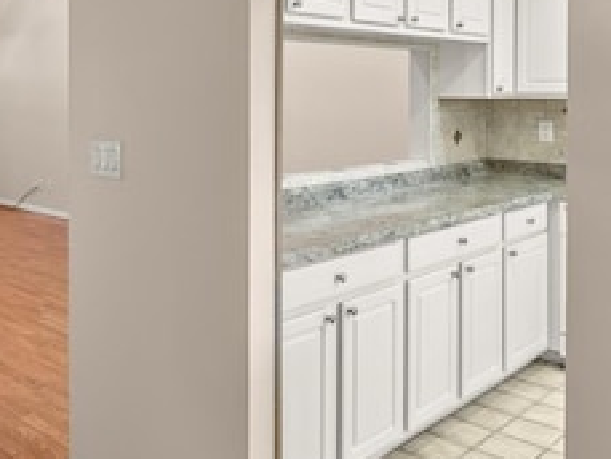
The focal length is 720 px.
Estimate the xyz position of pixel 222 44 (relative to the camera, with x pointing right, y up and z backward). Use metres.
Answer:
(-0.23, 0.50, -1.86)

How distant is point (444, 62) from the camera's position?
396cm

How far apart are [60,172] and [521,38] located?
530 cm

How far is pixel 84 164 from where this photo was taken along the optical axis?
7.59 feet

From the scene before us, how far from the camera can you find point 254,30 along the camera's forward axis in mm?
1821

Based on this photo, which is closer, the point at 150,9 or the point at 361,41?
the point at 150,9

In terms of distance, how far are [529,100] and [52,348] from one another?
117 inches

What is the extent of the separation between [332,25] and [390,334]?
3.86 feet

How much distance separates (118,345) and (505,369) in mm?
1865

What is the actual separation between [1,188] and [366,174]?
623 cm

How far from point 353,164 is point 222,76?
5.74ft

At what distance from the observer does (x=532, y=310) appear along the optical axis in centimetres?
366

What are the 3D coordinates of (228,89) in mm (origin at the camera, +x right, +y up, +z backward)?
(-213, 378, -1873)

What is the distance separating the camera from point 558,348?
12.6ft

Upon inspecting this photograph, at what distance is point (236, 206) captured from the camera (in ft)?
6.30

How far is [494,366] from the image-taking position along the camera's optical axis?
339cm

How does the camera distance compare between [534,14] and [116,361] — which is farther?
[534,14]

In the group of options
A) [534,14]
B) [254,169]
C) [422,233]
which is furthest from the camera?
[534,14]

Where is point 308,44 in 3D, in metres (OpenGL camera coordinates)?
(0.00, 0.86, -3.25)

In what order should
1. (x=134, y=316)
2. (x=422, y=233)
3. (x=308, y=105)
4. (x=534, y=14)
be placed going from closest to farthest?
1. (x=134, y=316)
2. (x=422, y=233)
3. (x=308, y=105)
4. (x=534, y=14)

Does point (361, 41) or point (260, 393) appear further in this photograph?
point (361, 41)

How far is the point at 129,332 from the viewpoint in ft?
7.46

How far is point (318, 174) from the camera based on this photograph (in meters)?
3.35
